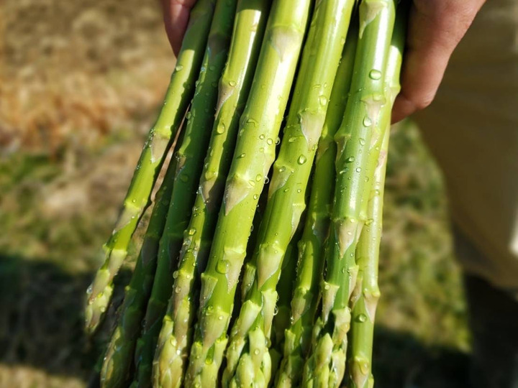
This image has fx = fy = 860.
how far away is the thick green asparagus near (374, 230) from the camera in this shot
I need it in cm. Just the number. 39.3
